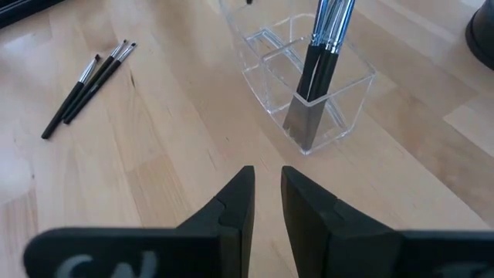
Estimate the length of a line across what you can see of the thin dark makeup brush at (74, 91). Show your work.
Actual span ≈ 13.3 cm
Edges: (44, 138), (99, 55)
Span in the image = sqrt((99 - 44)^2 + (138 - 55)^2) = 100 px
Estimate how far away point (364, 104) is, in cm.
24.4
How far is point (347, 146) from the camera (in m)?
0.23
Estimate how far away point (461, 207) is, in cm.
18.6
